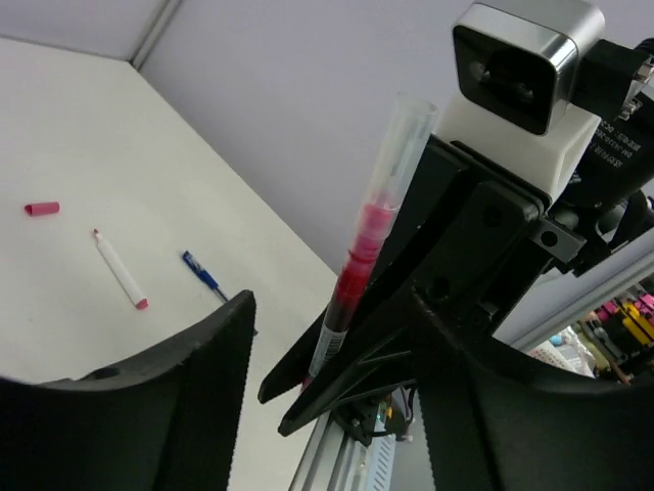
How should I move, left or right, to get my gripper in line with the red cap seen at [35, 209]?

Left, I think.

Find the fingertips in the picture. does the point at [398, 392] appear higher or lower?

In the picture, the point at [398, 392] appears lower than the fingertips.

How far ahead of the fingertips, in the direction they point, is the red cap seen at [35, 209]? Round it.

22 centimetres from the fingertips.

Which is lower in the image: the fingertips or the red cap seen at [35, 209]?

In the image, the fingertips appear lower than the red cap seen at [35, 209].

